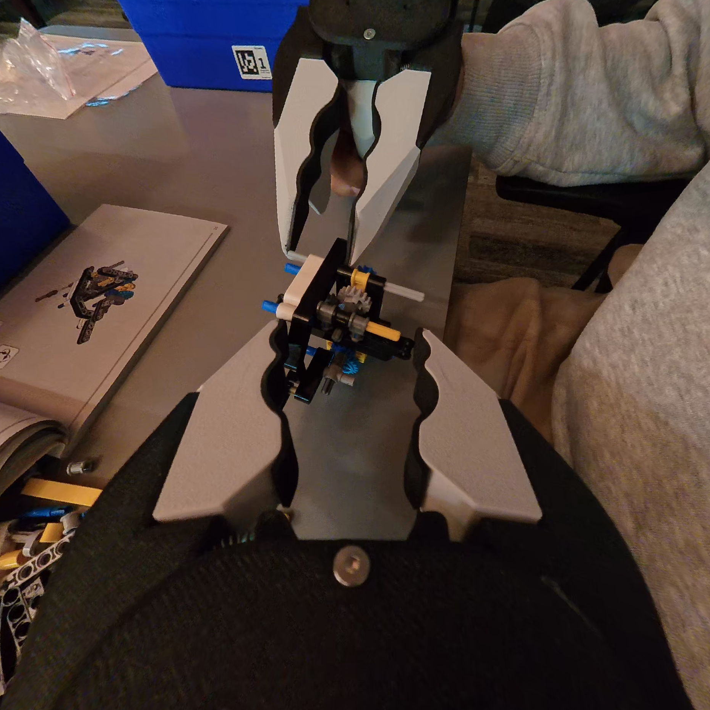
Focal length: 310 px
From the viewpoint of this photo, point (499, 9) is 128.4 centimeters away.
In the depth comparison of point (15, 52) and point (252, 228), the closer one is point (252, 228).
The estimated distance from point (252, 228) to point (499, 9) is 181.9 centimeters.
